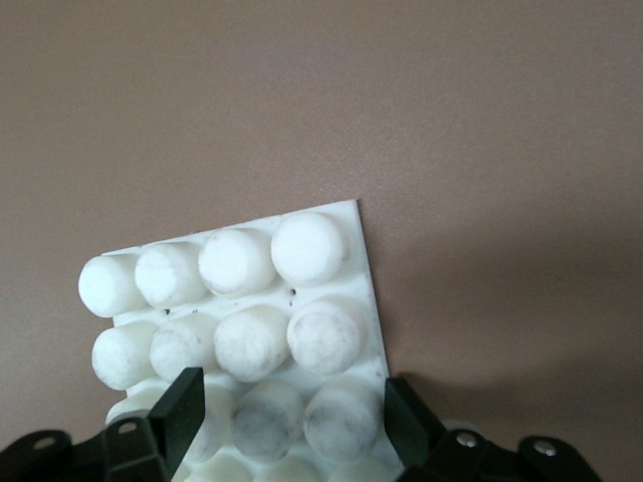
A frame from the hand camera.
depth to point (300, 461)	16 cm
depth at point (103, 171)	20 cm
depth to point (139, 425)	11 cm
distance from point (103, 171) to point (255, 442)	15 cm
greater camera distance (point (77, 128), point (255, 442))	point (77, 128)
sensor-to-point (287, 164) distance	16 cm
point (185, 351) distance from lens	16 cm
